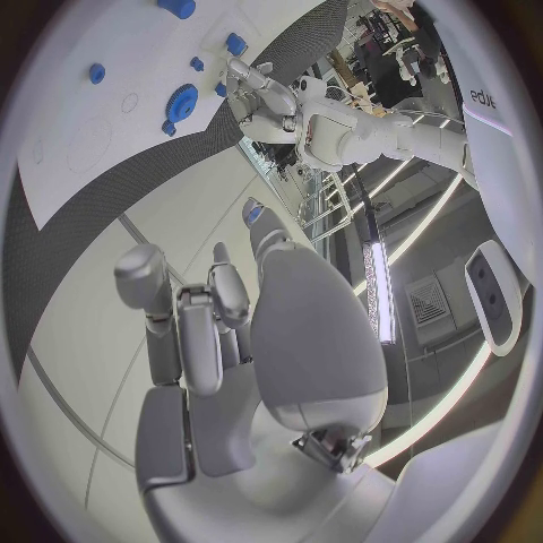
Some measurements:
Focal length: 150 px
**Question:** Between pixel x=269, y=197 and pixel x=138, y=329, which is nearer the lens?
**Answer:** pixel x=138, y=329

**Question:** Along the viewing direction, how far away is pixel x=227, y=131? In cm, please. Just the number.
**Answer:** 48.3

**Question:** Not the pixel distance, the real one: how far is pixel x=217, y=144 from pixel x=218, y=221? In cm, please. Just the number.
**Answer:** 85.8

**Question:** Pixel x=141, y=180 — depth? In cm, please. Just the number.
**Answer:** 25.7

